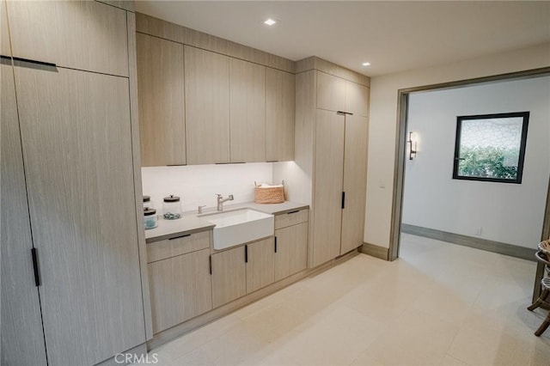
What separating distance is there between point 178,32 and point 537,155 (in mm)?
4767

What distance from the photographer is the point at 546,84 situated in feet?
12.1

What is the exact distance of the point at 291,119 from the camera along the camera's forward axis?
3346mm

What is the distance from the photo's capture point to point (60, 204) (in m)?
1.65

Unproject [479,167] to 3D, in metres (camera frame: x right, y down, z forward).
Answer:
(3.27, -0.24, 4.36)

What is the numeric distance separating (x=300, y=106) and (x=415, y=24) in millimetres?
1397

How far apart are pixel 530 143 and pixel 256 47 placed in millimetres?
3991

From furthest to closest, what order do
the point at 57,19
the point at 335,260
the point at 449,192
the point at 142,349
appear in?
the point at 449,192 → the point at 335,260 → the point at 142,349 → the point at 57,19

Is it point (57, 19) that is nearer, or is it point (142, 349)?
point (57, 19)

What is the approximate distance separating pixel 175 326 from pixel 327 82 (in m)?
3.00

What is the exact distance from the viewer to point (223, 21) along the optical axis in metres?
2.27

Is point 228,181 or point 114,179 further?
point 228,181

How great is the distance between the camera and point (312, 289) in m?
3.14

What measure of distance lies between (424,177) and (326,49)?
3.26 m

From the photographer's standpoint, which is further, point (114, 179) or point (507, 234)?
point (507, 234)

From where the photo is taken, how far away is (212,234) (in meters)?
2.42

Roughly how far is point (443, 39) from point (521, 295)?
2847 millimetres

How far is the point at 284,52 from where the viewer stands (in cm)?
299

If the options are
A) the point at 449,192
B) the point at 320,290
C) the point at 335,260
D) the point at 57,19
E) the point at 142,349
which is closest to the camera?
the point at 57,19

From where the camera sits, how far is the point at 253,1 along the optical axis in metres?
1.95

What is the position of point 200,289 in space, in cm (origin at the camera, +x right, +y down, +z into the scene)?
(-65, 93, 238)

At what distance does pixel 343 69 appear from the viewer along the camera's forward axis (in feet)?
11.4

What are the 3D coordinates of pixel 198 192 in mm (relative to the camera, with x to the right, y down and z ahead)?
(-830, 108, 2980)
